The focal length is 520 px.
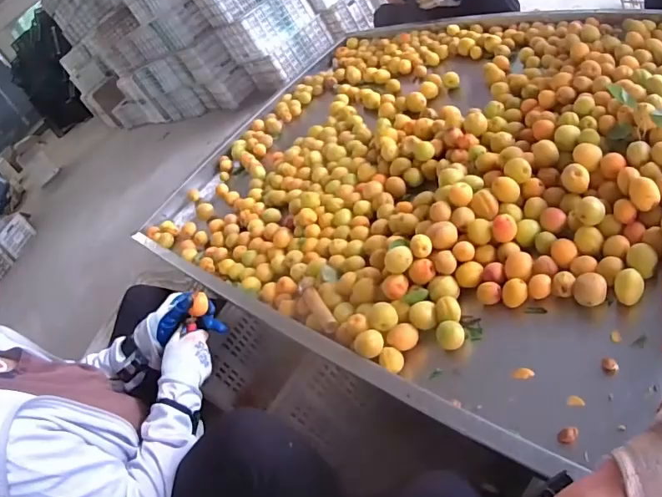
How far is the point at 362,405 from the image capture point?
1.02 meters

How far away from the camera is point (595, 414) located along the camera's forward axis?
20.13 inches

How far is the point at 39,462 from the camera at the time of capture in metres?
0.55

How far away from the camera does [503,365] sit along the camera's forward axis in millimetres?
625

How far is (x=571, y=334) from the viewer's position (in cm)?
60.0

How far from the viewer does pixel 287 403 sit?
1.02m

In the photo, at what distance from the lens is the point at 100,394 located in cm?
77.2

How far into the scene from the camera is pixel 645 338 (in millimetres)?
533
